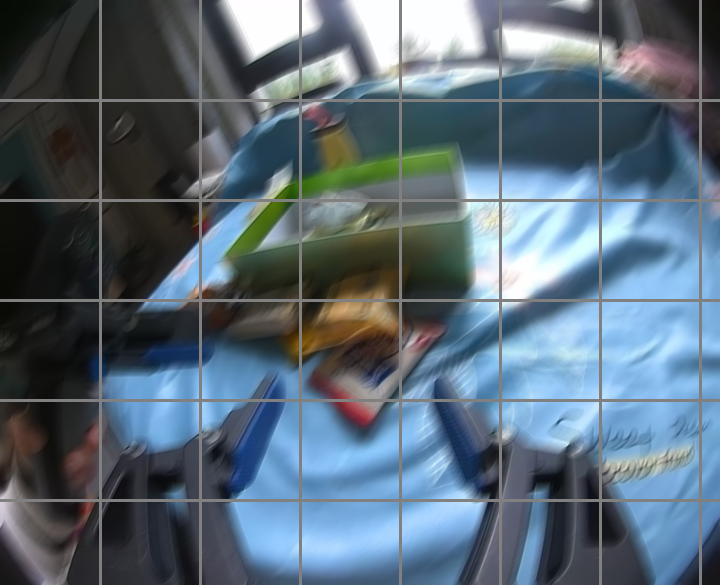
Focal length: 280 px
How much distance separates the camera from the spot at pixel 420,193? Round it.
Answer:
approx. 38 cm
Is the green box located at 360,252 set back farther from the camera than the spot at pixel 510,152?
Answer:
no
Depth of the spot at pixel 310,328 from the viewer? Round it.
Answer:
approx. 25 cm
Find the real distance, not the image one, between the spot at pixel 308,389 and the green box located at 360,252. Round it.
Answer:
approx. 13 cm
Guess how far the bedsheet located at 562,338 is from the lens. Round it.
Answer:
approx. 17 cm
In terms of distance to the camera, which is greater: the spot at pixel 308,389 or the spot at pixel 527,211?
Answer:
the spot at pixel 527,211
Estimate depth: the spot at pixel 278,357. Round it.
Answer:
approx. 25 cm
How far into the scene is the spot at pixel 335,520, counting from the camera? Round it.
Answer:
approx. 14 cm
